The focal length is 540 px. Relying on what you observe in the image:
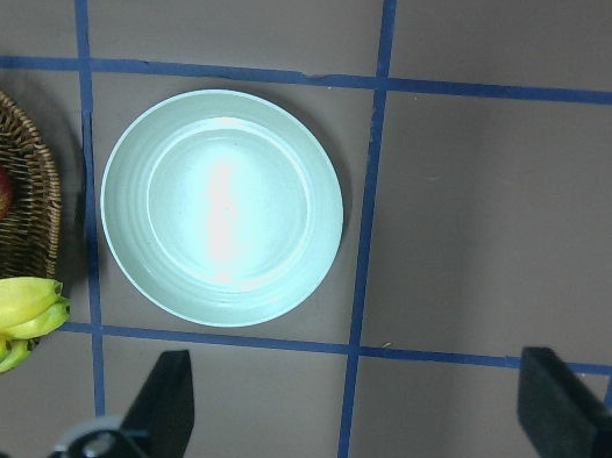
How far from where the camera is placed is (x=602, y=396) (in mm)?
494

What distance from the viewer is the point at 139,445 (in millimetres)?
108

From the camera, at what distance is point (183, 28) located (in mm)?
426

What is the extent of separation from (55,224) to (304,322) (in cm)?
22.3

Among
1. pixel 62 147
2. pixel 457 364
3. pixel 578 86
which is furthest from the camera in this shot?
pixel 457 364

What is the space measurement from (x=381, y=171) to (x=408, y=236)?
0.061 m

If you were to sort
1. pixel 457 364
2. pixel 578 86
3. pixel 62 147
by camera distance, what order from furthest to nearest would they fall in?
pixel 457 364
pixel 62 147
pixel 578 86

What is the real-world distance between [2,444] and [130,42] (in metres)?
0.415

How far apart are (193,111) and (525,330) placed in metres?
0.341

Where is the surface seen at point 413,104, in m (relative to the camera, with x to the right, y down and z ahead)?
(0.086, -0.100, 0.432)

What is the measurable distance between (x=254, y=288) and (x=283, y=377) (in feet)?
0.316

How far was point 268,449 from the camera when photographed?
0.529m

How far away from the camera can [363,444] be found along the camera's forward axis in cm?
52.2

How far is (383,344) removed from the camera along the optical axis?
49.2 centimetres

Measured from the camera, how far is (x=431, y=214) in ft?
1.495

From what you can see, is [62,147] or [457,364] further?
[457,364]

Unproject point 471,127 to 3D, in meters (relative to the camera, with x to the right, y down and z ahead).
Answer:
(0.133, -0.082, 0.434)

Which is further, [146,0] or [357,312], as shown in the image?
[357,312]

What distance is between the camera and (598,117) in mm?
426

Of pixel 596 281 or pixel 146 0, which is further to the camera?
pixel 596 281

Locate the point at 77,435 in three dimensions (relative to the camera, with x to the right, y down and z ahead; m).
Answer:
(-0.224, 0.203, 0.537)

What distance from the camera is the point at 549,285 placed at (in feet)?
1.532

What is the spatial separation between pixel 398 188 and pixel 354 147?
0.051m
